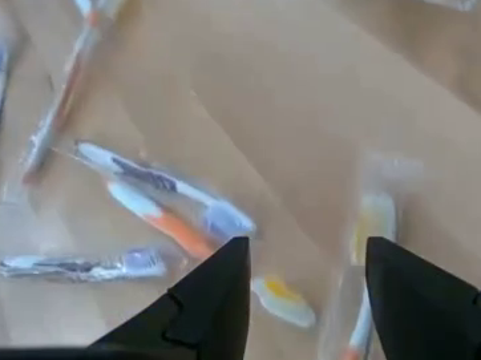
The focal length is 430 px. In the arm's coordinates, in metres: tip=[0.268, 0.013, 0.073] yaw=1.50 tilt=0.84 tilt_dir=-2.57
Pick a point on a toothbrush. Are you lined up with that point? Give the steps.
Toothbrush: pixel (140, 205)
Going straight down, the gripper lands at: (414, 276)
Error right in the picture ≈ -0.167 m
Error up in the picture ≈ 0.050 m
Picture right, in the arm's axes = (cos(yaw), sin(yaw)) = (cos(1.50), sin(1.50)) = (0.071, 0.997)
Picture up, in the arm's axes = (-sin(yaw), cos(yaw)) = (-0.997, 0.071)
Move = error right × picture right + error up × picture up = -0.167 × (0.071, 0.997) + 0.050 × (-0.997, 0.071) = (-0.062, -0.163) m
Goal = tip + move = (0.268, 0.013) + (-0.062, -0.163) = (0.206, -0.150) m
Distance to move = √((-0.062)² + (-0.163)²) = 0.174 m
Lined up (within 0.02 m)? 0.174 ≥ 0.02, so no
